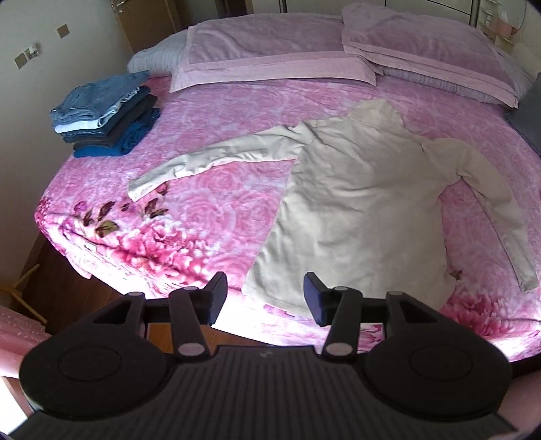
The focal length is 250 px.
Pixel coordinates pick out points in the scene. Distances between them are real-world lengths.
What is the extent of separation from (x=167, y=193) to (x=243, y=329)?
0.354 m

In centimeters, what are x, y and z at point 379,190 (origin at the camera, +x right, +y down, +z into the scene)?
(24.2, -6.0, 49.0)

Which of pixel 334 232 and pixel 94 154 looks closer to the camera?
pixel 334 232

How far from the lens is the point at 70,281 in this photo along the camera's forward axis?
111.9 cm

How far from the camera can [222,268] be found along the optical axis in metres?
0.447

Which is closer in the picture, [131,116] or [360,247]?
[360,247]

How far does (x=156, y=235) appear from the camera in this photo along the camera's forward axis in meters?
0.498

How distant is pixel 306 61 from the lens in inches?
28.31

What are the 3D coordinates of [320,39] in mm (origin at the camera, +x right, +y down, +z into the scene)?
(196, -637, 706)

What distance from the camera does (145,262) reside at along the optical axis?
0.469 metres

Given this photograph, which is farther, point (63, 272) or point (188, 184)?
point (63, 272)

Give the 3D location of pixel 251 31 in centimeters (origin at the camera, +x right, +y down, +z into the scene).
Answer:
(-5.4, -71.8, 76.5)

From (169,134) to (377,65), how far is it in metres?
0.763

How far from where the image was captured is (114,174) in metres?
0.636

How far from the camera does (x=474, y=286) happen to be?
344mm

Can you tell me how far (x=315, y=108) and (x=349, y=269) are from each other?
0.513 meters

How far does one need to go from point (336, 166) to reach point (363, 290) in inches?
11.34

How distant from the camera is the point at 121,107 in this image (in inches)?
24.32

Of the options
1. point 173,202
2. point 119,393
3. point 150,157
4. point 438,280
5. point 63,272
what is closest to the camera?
point 119,393

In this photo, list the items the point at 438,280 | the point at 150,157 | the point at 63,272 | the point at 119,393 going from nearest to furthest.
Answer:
1. the point at 119,393
2. the point at 438,280
3. the point at 150,157
4. the point at 63,272

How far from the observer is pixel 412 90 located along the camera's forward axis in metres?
0.712

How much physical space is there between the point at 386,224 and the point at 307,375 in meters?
0.454

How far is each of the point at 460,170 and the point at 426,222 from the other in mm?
211
